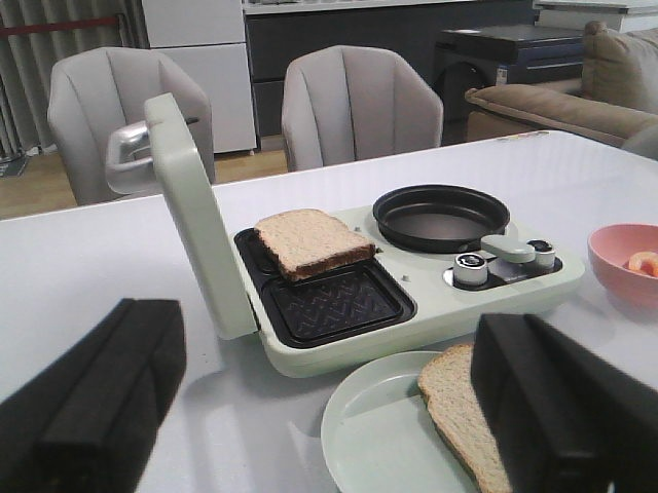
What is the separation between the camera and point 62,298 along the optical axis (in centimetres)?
62.1

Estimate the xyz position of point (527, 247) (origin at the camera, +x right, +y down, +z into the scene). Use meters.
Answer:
(0.193, 0.023, 0.495)

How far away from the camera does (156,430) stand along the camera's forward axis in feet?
0.304

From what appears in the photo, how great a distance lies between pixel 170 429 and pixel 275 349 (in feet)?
0.368

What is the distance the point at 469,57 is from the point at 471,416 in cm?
211.7

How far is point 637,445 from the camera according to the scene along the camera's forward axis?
68 millimetres

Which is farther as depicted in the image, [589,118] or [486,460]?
[589,118]

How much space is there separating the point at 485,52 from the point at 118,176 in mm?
2097

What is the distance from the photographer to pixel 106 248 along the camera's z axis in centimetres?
73.4

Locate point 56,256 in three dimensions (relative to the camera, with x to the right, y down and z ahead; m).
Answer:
(-0.387, 0.046, 0.718)

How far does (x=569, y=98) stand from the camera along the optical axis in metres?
1.698

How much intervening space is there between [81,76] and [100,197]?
1.220 ft

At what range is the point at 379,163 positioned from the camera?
101.6 cm

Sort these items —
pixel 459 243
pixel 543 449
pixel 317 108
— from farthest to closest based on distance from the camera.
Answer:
pixel 317 108 > pixel 459 243 > pixel 543 449

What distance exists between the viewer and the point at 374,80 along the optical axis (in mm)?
1477

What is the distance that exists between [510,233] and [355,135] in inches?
37.85

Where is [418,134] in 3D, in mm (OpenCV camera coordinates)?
(259, -261, 1468)

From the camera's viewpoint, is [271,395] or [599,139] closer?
[271,395]

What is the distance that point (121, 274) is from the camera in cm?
66.5

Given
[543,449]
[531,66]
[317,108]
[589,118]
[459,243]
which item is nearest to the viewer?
[543,449]

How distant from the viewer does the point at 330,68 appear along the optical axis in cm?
145.9

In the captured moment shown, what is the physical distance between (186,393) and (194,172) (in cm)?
23.5

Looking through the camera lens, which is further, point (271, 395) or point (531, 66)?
point (531, 66)
